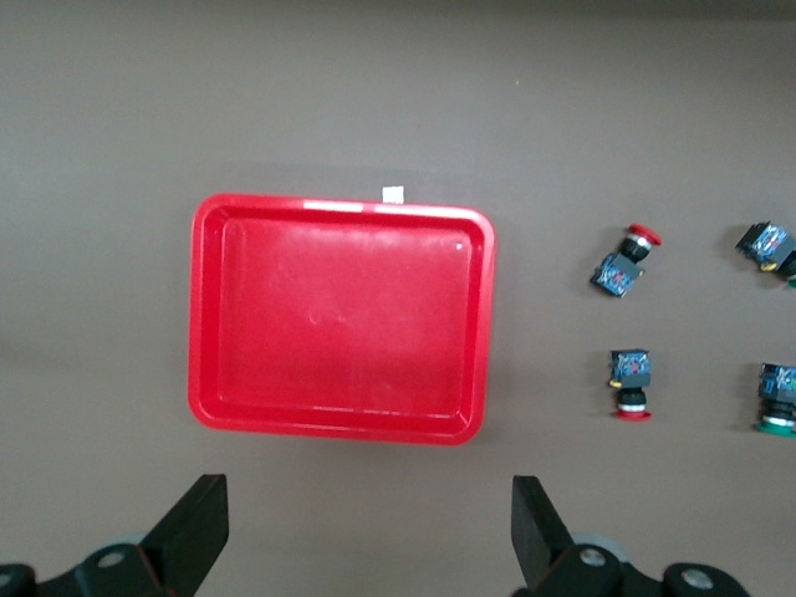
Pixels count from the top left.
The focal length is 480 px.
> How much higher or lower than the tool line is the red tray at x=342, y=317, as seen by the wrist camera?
up: 0.011 metres
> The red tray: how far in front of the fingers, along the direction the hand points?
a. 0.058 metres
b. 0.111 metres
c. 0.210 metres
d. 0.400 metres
d.
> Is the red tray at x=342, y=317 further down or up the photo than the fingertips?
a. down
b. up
b.
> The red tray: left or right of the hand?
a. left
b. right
a.
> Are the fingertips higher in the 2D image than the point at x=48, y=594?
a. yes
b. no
a.
